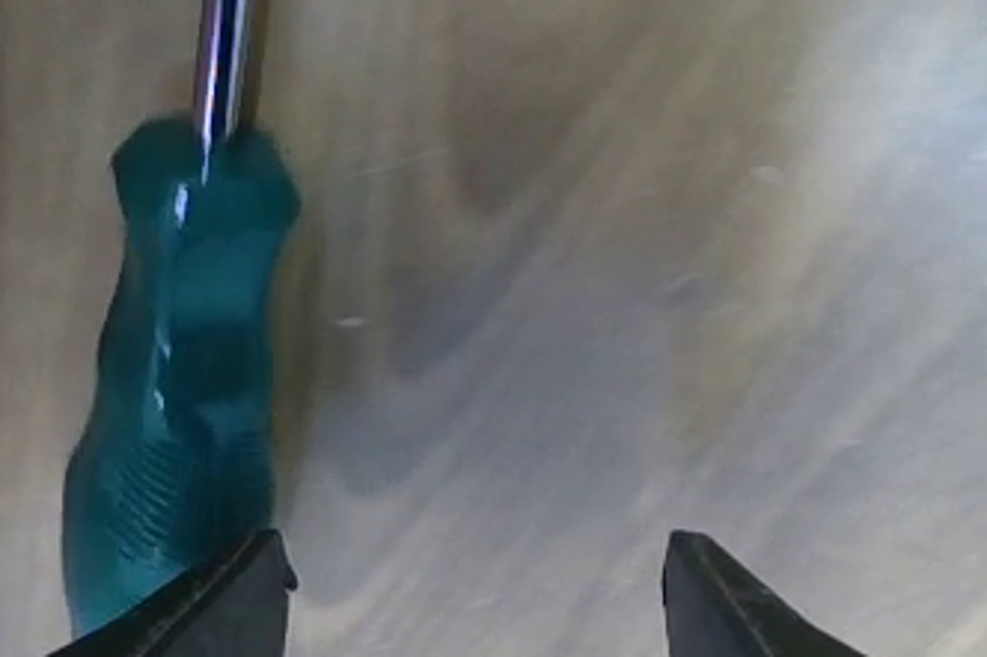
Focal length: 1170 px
[INFO] hand lateral shift for the dark green-handled screwdriver at pixel 170,474: Left 3.7 centimetres
[INFO] the dark green-handled screwdriver at pixel 170,474 distance to camera: 14.4 centimetres
